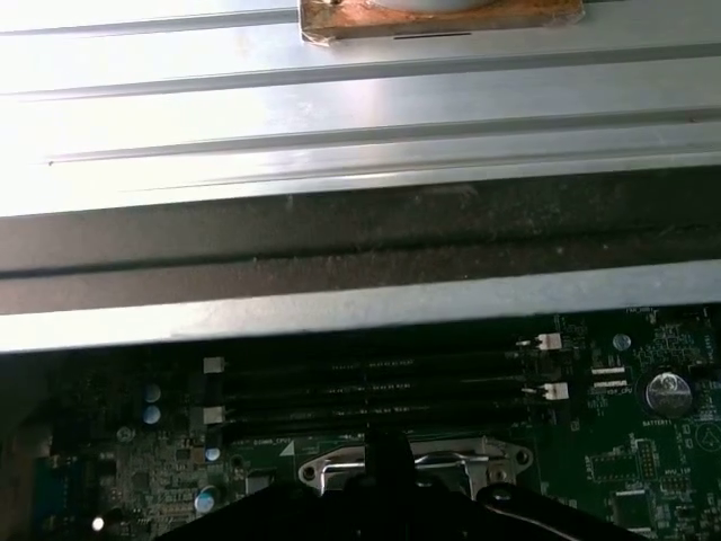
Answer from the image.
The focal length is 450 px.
In camera coordinates, the point at (62, 114) has a depth of 25 centimetres.
The image puts the point at (34, 145) at a depth of 25 centimetres.
The depth at the point at (507, 163) is 24 centimetres.
Seen from the camera, the point at (302, 507) lies at a depth of 10 centimetres.
The camera is separated from the point at (472, 94) by 25 centimetres.
The depth at the point at (412, 175) is 24 centimetres.
The point at (412, 175) and the point at (507, 163) are 5 centimetres apart.
